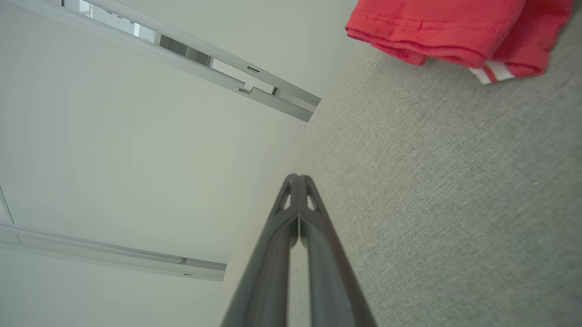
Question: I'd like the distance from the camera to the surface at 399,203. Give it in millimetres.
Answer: ~179 millimetres

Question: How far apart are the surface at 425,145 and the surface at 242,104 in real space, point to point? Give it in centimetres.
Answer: ~63.3 centimetres

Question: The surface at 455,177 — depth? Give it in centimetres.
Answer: ~14.7 centimetres

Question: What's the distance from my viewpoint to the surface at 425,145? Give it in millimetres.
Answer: ~173 millimetres

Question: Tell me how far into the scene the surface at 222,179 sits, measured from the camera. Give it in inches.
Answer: ~34.9 inches

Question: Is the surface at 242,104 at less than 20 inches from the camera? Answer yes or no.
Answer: no

